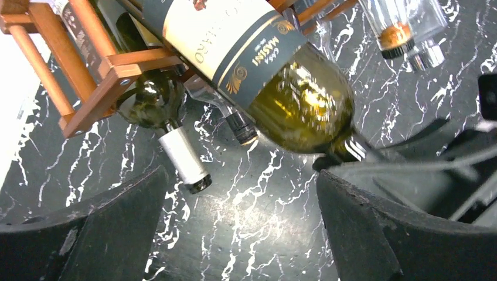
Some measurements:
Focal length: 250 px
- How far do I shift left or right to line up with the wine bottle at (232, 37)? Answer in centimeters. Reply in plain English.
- Close to 0.5 centimeters to the left.
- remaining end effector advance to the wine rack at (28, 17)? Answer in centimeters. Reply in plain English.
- Something like 16.4 centimeters.
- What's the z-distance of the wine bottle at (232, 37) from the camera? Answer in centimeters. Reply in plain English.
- 16.1 centimeters.
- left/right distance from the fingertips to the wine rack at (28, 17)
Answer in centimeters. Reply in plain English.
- Best guess: 20.5 centimeters to the left.
